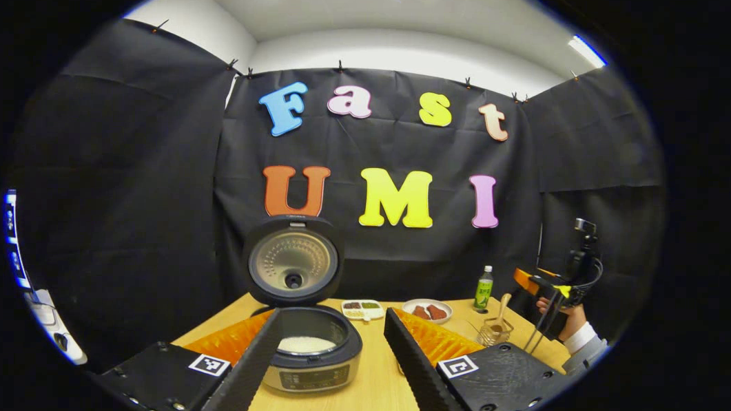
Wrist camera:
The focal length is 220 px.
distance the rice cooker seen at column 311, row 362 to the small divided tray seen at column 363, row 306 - 0.527 m
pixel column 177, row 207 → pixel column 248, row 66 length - 1.091 m
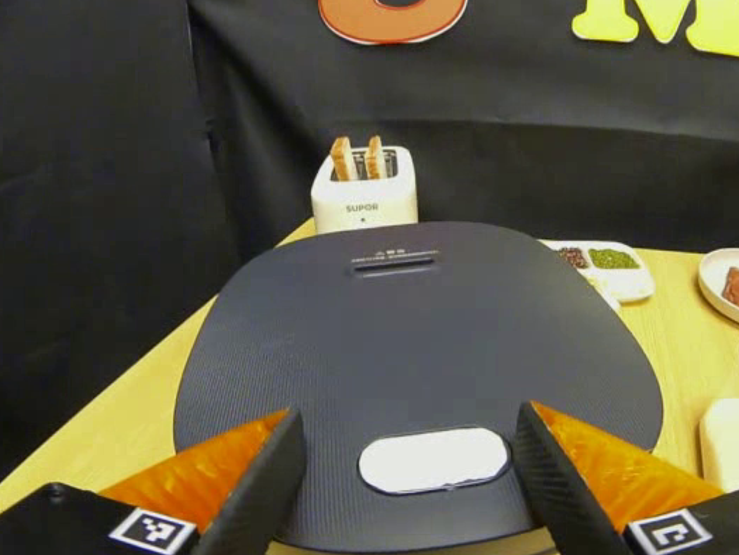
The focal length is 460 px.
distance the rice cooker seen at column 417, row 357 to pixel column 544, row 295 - 0.075 m
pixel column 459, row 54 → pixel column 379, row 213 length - 0.410 m
